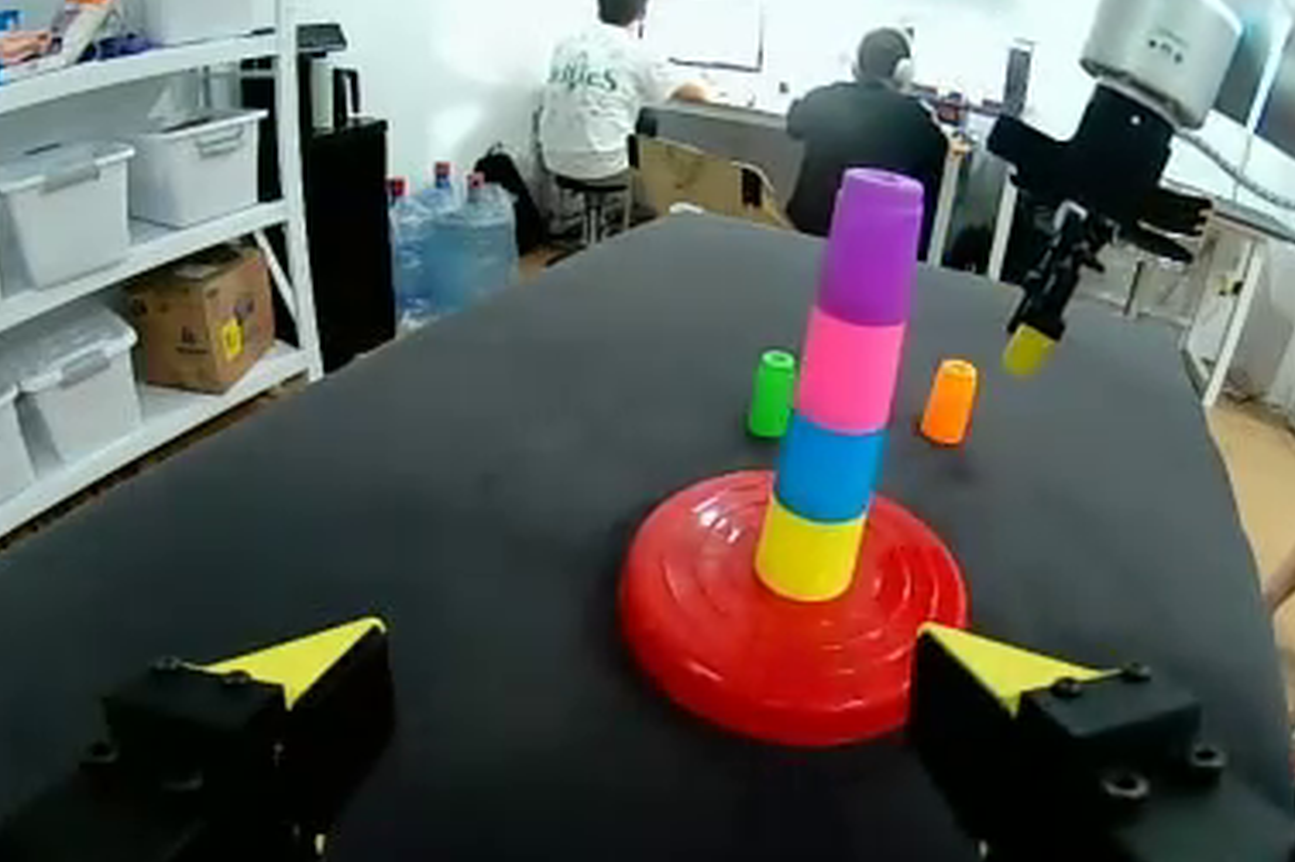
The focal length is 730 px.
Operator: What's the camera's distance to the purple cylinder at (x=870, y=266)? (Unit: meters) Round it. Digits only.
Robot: 0.25
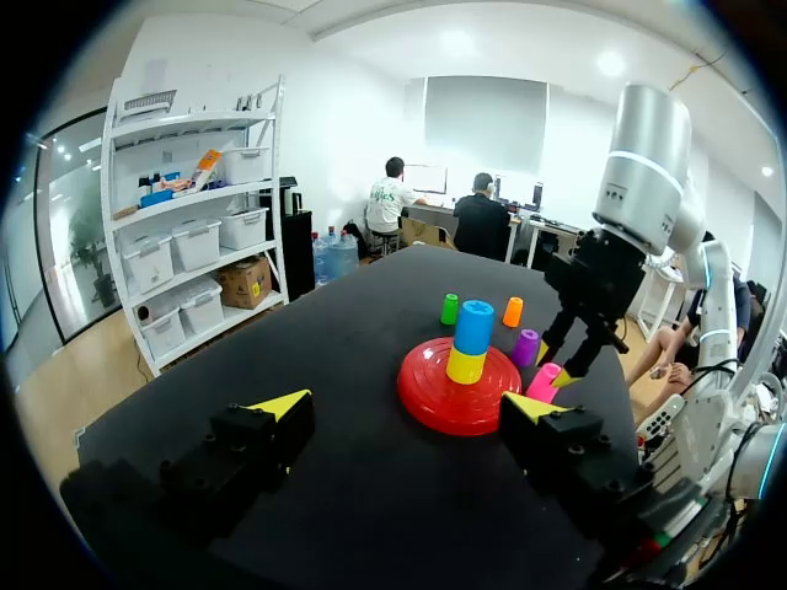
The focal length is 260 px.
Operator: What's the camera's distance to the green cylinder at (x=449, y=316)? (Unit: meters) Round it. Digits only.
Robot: 0.48
